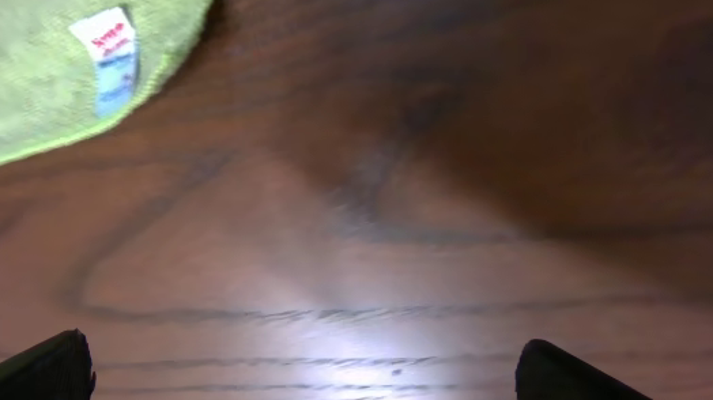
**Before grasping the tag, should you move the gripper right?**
no

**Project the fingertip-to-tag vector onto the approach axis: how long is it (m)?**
The tag lies ahead of the gripper tips, along the gripper axis, by 0.108 m.

